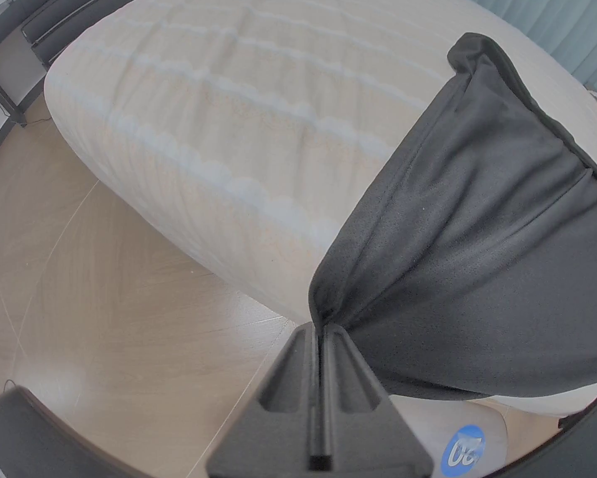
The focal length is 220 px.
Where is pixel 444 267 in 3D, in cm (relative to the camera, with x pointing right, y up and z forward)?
(9.2, -2.0, 12.0)

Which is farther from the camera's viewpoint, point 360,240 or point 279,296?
point 279,296

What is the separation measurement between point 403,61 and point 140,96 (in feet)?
0.91

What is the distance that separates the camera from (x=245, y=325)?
1.601 ft

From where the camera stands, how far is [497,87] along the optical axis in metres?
0.16

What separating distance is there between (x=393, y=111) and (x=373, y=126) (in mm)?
30

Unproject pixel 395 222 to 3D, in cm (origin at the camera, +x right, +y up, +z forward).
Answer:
(5.7, 0.9, 12.0)

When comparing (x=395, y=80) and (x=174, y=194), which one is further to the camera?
(x=395, y=80)

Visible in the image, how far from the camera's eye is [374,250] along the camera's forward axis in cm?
12.0

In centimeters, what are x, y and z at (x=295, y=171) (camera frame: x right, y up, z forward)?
(-0.2, 4.3, 13.5)

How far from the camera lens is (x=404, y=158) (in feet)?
0.43

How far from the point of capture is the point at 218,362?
463 mm

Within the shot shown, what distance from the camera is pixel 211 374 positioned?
1.489 ft

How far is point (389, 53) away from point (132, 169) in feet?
0.94

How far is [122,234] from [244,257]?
64.3cm

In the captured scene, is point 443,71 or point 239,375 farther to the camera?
point 239,375

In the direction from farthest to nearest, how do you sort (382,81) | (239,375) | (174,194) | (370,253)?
(239,375)
(382,81)
(174,194)
(370,253)

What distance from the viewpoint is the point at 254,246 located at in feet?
0.43

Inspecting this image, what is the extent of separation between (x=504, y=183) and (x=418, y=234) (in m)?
0.10

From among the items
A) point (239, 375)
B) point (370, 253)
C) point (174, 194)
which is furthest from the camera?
point (239, 375)

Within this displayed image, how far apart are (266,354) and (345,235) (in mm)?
451

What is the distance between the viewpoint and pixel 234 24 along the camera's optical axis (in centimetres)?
17.9

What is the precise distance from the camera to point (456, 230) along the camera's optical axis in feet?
0.40
